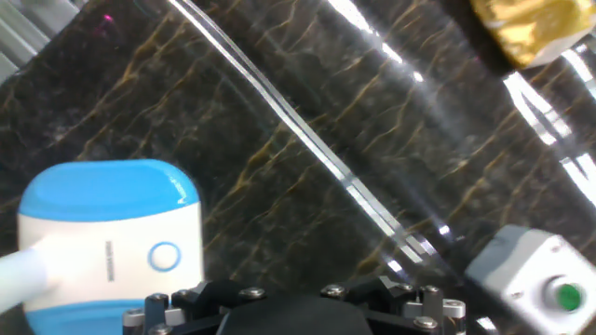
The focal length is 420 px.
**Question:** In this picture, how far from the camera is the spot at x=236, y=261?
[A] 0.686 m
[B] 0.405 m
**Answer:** [B]

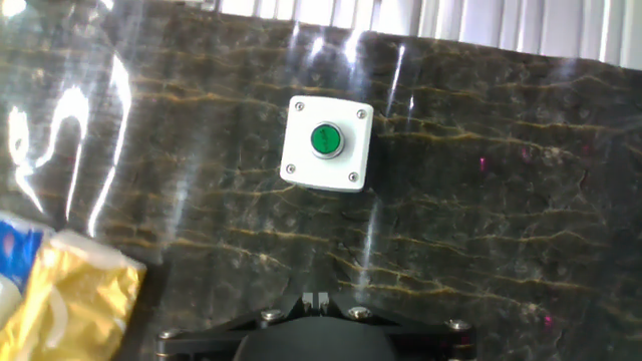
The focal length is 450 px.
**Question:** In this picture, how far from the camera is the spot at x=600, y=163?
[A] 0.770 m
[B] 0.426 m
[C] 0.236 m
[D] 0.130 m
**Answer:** [B]

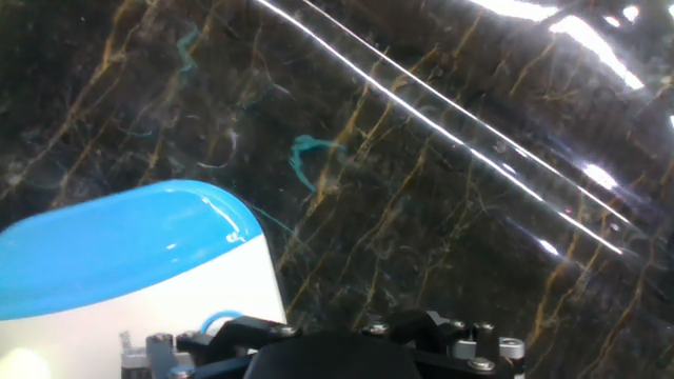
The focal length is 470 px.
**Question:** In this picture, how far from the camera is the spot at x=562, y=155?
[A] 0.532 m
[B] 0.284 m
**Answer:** [B]

